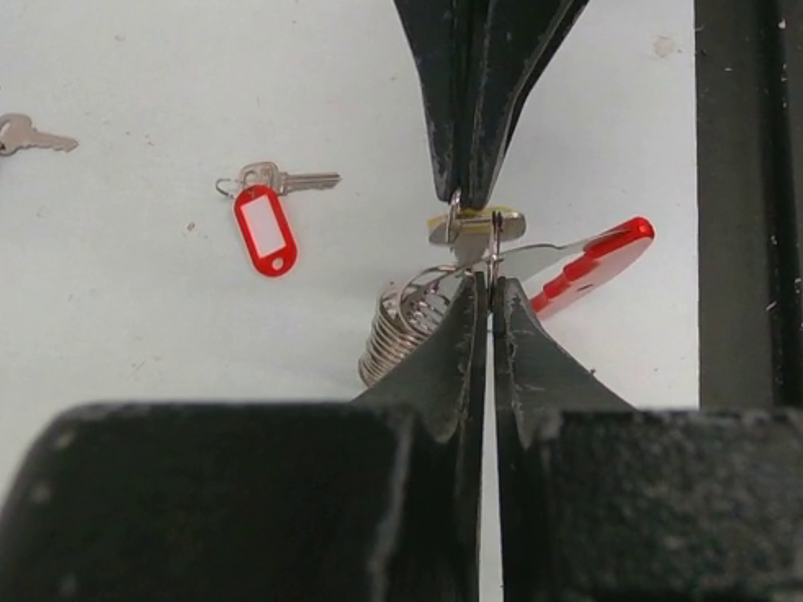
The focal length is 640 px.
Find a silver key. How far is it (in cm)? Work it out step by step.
Location: (265, 172)
Opposite edges: (239, 173), (333, 188)
Apparent size = sqrt((333 - 239)**2 + (188 - 173)**2) = 95 px
Physical size ~ 5.1 cm
Distance = focal length * physical size / apparent size = 640 * 5.1 / 95 = 34.4 cm
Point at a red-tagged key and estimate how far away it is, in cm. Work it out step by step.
Location: (257, 208)
Opposite edges: (249, 186), (281, 274)
Apparent size = sqrt((281 - 249)**2 + (274 - 186)**2) = 94 px
Physical size ~ 4.8 cm
Distance = focal length * physical size / apparent size = 640 * 4.8 / 94 = 32.7 cm
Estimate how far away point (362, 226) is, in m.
0.311
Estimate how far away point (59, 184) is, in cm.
33.7
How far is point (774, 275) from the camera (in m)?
0.289
